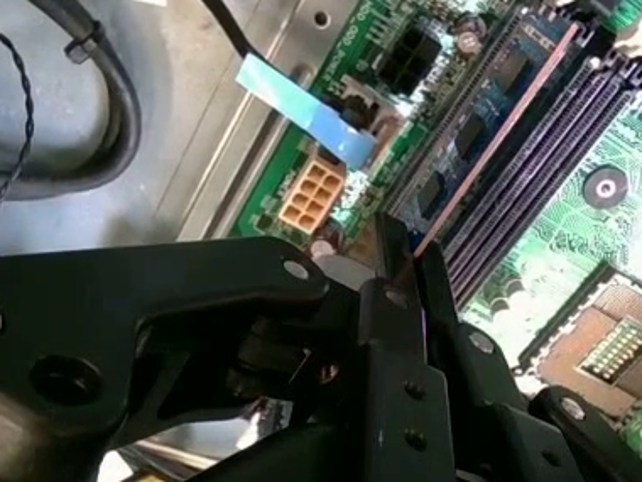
When you look at this picture and think about how far things are from the camera, which would you say is nearer, the surface at [141, 449] or the surface at [468, 269]?
the surface at [468, 269]

i need the depth for the surface at [184, 156]
No need to be exact.
19 cm

how about the surface at [61, 58], is it farther than 32 cm from the camera
nope

How far does the surface at [578, 317] lie from the point of view of this shot? No need to be exact.
19 cm

Depth estimate for the surface at [497, 193], please. No need to be exact.
17 cm

